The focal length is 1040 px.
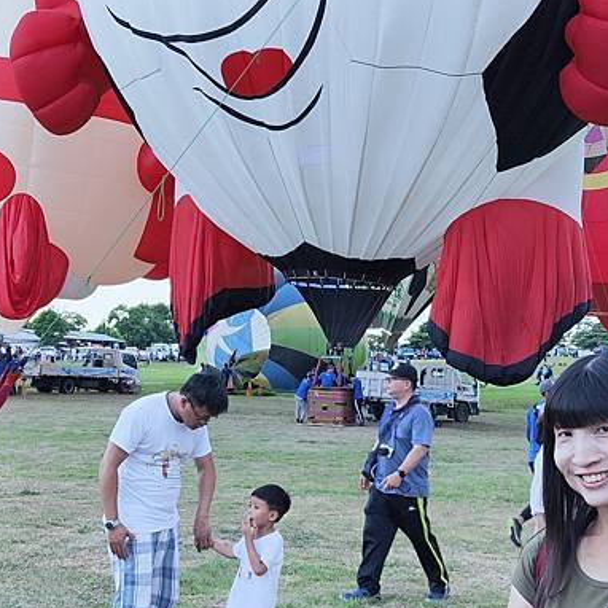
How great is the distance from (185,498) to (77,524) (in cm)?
117

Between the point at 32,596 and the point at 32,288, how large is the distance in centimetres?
499

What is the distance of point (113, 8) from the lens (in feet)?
17.0

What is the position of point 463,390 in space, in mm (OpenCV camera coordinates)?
(2231, 1208, 14432)

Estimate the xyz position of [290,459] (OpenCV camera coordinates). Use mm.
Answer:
(-117, 1369, 9222)

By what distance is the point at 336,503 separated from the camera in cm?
684

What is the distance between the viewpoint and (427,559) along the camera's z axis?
4.46 m

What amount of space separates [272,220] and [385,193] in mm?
663

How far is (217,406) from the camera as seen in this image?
3.20m

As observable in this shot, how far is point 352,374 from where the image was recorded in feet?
47.7

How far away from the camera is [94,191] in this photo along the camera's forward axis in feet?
30.4

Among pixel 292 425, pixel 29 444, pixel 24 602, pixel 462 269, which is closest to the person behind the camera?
pixel 24 602

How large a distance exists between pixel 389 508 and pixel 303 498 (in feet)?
8.55

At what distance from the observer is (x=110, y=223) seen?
9537mm

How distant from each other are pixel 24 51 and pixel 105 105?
3379mm

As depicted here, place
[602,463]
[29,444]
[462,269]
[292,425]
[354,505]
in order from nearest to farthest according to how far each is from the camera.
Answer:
[602,463] → [462,269] → [354,505] → [29,444] → [292,425]

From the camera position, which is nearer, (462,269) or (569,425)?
(569,425)

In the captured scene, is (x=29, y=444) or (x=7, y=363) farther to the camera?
(x=29, y=444)

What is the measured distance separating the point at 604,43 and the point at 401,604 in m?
2.66

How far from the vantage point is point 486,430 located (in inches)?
513

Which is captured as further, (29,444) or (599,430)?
(29,444)

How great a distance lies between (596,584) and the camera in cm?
137

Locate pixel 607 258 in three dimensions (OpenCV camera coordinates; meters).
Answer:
(3.07, -0.46, 10.38)
